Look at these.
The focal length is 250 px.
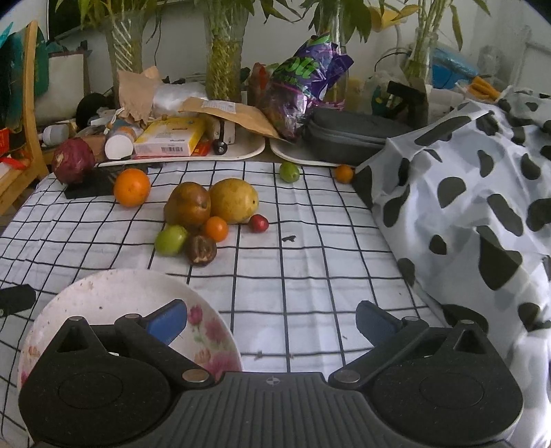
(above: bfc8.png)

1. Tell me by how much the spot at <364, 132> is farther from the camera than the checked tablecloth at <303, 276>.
9.9 centimeters
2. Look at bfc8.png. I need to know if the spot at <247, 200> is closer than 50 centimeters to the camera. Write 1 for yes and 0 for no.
1
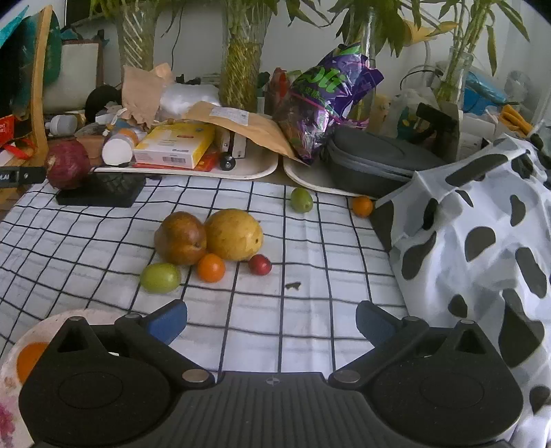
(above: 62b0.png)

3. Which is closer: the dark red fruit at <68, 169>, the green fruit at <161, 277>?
the green fruit
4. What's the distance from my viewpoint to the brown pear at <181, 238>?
21.2 centimeters
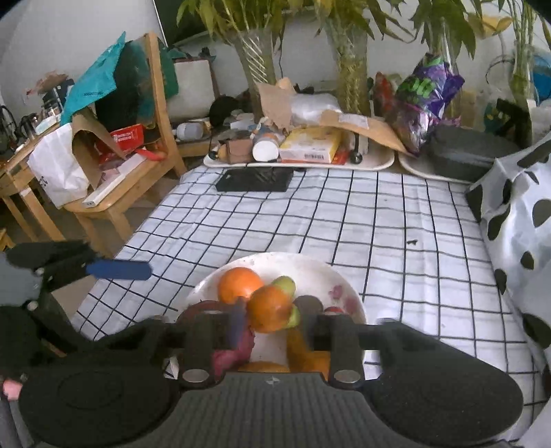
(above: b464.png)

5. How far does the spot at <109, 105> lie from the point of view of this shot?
80.8 centimeters
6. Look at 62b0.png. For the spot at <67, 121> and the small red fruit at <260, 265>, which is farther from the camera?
the spot at <67, 121>
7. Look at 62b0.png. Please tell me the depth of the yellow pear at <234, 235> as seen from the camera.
23.1 centimeters
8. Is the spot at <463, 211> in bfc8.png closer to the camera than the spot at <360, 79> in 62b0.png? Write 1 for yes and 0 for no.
1
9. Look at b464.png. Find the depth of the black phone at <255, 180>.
48.4 centimeters
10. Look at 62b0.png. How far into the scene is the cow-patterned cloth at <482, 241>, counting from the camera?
22.1 centimeters
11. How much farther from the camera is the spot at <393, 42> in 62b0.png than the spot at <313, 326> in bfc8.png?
13.5 centimeters
